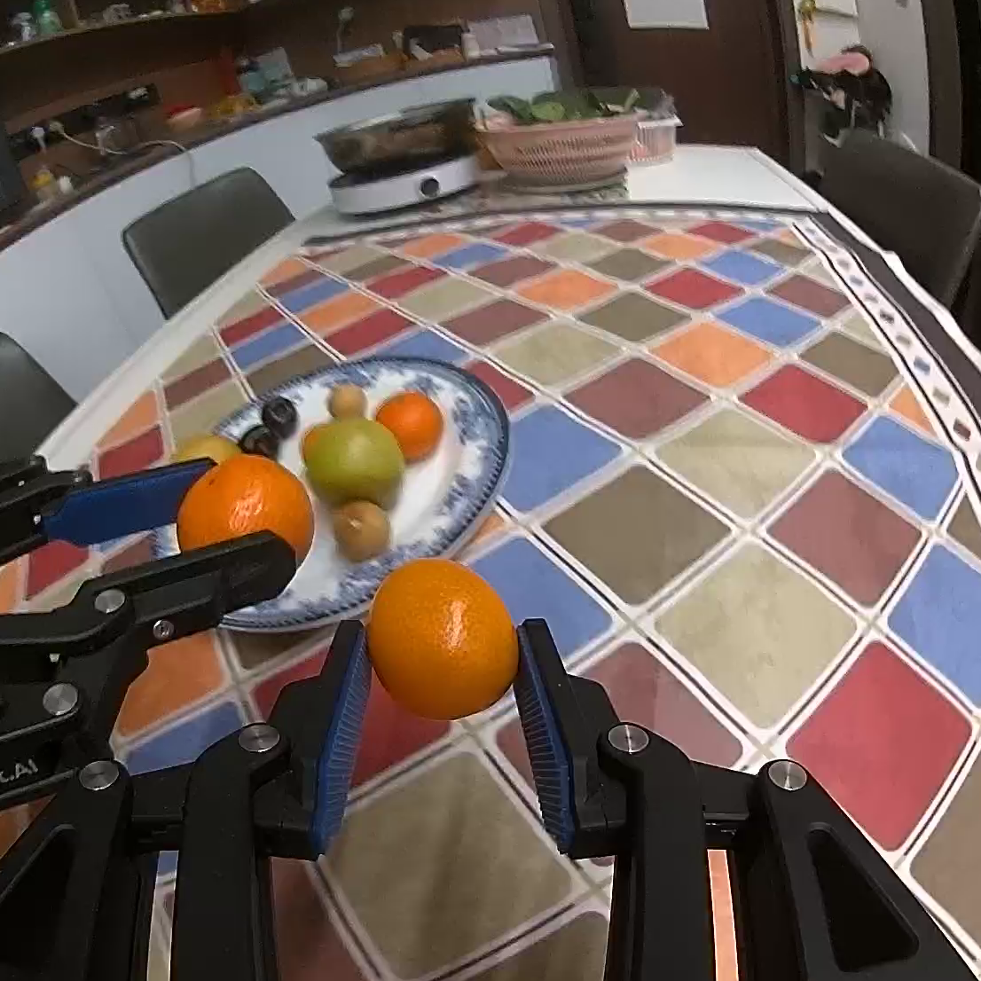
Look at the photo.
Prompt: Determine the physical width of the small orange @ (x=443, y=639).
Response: approximately 1.2 inches

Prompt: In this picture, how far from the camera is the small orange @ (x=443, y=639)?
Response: approximately 4.2 inches

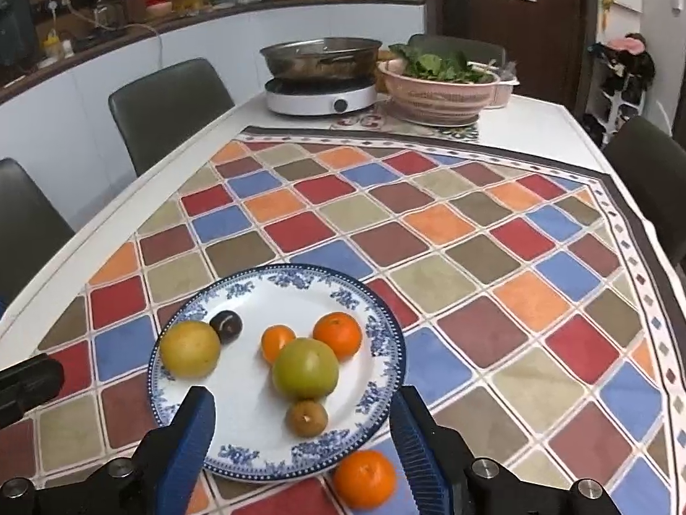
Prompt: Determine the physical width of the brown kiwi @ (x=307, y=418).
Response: approximately 1.2 inches

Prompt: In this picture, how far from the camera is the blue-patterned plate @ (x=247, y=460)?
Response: approximately 9.7 inches

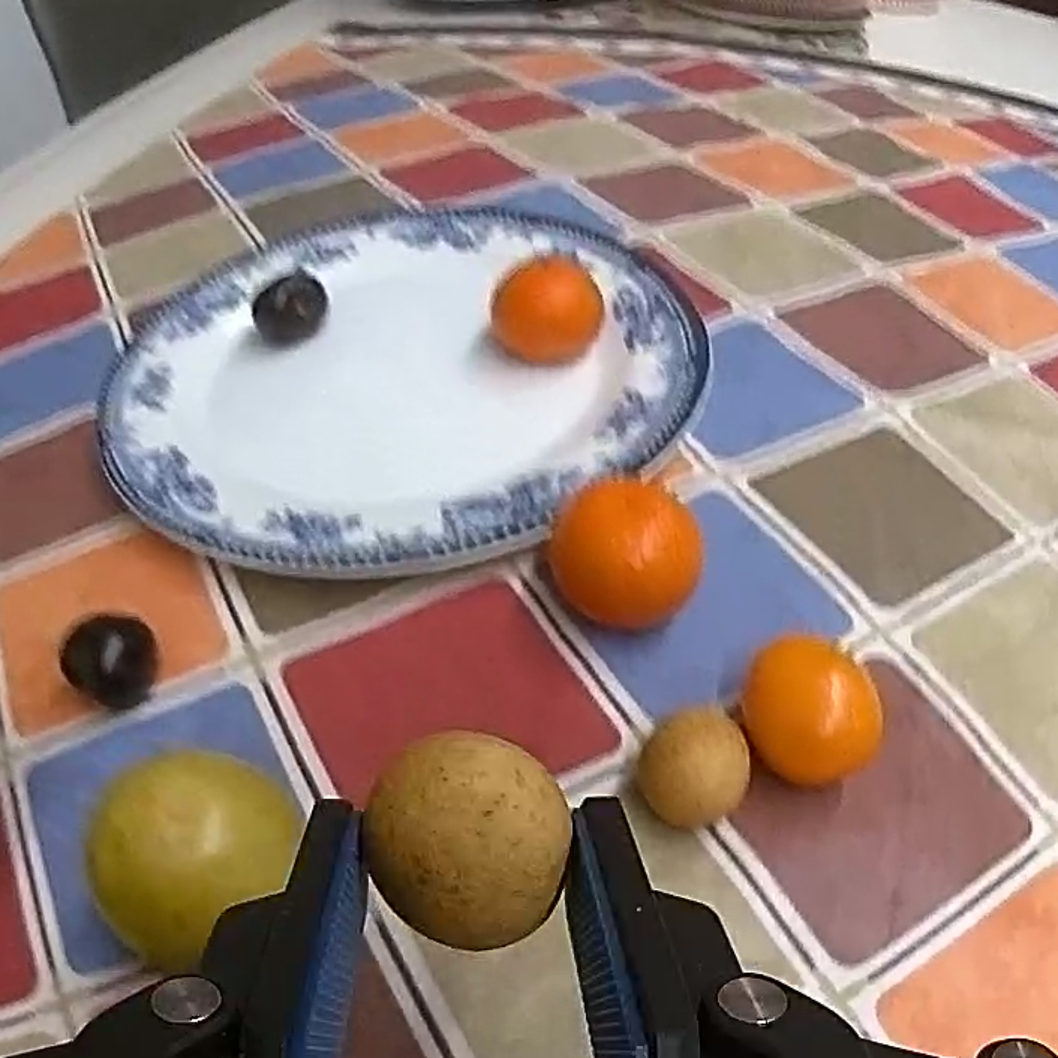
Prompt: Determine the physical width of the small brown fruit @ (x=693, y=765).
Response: approximately 1.1 inches

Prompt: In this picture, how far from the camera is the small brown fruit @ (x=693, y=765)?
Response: approximately 7.5 inches

